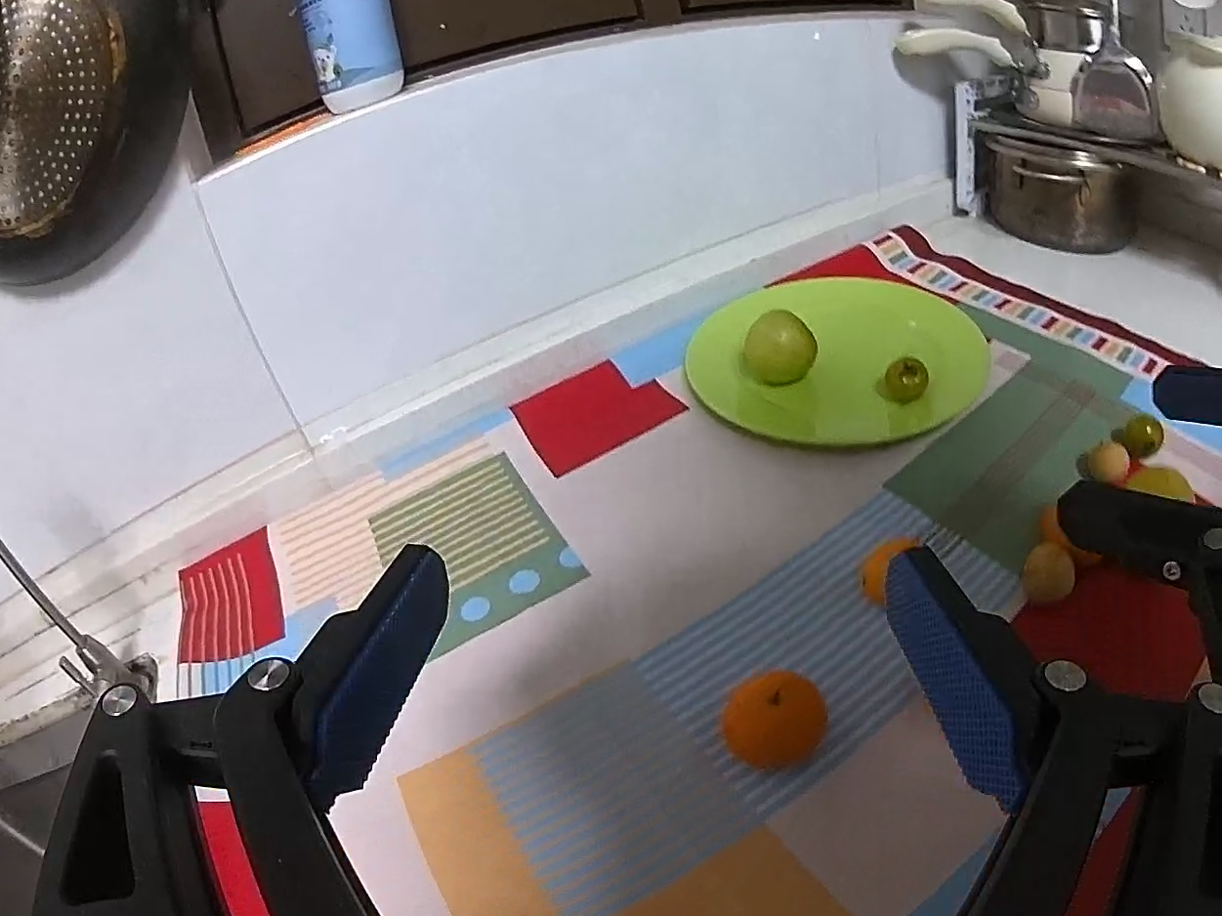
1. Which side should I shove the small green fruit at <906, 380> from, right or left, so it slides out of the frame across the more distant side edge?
Right.
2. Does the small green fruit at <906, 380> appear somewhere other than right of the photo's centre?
No.
